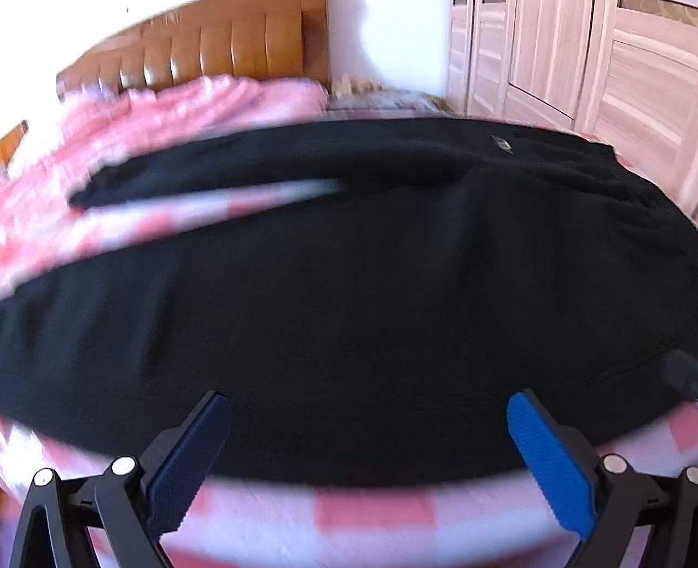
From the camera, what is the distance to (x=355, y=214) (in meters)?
0.30

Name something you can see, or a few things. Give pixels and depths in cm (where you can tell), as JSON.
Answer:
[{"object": "wardrobe", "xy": [645, 49]}, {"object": "pink quilt", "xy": [180, 104], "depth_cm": 113.3}]

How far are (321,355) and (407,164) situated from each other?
8.60 inches

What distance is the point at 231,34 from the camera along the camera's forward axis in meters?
1.24

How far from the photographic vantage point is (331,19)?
4.338 feet

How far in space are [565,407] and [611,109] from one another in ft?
2.18

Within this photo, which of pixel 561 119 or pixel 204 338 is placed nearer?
pixel 204 338

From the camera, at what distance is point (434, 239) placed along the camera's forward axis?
0.882 ft

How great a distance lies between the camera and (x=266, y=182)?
1.170ft

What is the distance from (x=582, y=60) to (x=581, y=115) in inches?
5.51

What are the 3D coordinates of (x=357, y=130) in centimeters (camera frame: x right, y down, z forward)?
(1.0, -22.2, 45.3)

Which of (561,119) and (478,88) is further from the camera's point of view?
(478,88)

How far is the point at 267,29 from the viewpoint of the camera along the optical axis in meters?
1.24

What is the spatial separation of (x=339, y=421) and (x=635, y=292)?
255 millimetres

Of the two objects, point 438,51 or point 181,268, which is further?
point 438,51

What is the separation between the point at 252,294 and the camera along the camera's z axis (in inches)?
9.65

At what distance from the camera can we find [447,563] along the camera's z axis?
0.12 m

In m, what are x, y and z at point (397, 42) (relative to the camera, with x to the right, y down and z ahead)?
(0.229, -1.251, 1.411)
